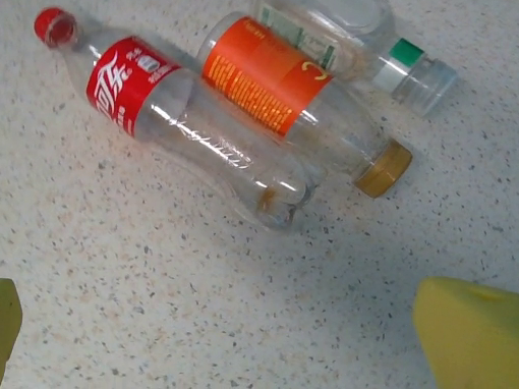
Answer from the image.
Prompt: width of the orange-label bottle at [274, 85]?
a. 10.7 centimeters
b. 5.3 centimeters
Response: b

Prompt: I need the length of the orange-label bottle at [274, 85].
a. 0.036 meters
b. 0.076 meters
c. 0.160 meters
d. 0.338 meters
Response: b

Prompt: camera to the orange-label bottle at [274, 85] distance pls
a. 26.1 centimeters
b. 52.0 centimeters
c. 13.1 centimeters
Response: a

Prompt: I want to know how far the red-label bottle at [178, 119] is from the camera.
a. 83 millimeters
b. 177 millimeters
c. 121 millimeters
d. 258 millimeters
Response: d

